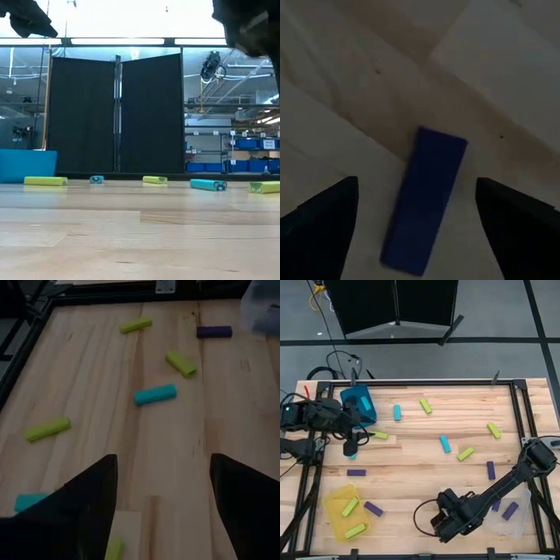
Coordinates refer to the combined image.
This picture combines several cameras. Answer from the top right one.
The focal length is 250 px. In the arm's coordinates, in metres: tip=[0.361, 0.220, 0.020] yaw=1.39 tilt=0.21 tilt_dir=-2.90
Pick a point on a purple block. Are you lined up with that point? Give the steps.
Purple block: pixel (424, 198)
Spot straight below the gripper: (418, 167)
Offset right in the picture ~ 0.003 m
Offset up in the picture ~ -0.016 m
Picture right, in the arm's axes = (cos(yaw), sin(yaw)) = (cos(1.39), sin(1.39)) = (0.180, 0.984)
Picture up, in the arm's axes = (-sin(yaw), cos(yaw)) = (-0.984, 0.180)
Move = offset right * picture right + offset up * picture up = 0.003 * (0.180, 0.984) + (-0.016) * (-0.984, 0.180) = (0.016, 0.000) m
Target = tip + move = (0.361, 0.220) + (0.016, 0.000) = (0.377, 0.220) m
Length of the move = sqrt(0.016**2 + 0.000**2) = 0.016 m
Lined up (within 0.02 m)? 0.016 < 0.02, so yes
